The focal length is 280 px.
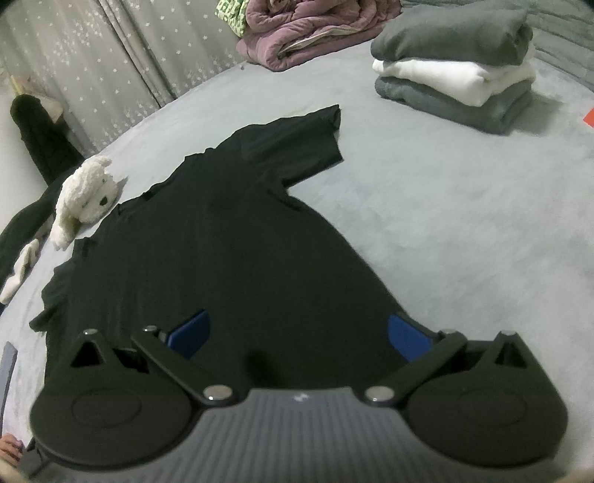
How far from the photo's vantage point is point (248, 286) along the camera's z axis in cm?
21.0

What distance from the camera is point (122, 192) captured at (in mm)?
510

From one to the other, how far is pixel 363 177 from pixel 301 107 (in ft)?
0.81

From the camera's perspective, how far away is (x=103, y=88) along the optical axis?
5.224ft

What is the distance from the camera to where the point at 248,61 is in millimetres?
1020

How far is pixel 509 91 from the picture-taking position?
212 millimetres

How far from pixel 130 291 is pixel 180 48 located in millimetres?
2276

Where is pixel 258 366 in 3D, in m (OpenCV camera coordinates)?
(-0.026, 0.077, 0.164)

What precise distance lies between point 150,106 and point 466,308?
2512 millimetres

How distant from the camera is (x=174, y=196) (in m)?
0.37

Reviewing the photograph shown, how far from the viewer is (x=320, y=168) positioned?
11.23 inches

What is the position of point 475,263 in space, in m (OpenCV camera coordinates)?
(0.119, 0.012, 0.158)

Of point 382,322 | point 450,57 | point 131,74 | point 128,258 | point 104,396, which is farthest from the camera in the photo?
point 131,74

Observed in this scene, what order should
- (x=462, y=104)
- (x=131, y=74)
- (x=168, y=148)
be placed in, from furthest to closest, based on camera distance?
(x=131, y=74) > (x=168, y=148) > (x=462, y=104)

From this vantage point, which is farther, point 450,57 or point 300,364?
point 450,57

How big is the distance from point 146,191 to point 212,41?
2.07 meters

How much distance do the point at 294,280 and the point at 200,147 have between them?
0.39 meters

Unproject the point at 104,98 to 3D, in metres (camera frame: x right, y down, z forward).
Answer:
(-1.651, -1.250, 1.653)

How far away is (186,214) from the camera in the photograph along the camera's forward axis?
12.54 inches

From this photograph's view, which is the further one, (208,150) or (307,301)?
(208,150)

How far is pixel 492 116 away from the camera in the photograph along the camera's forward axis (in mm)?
219

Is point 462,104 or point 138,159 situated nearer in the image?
point 462,104

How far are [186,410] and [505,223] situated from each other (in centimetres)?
22.2
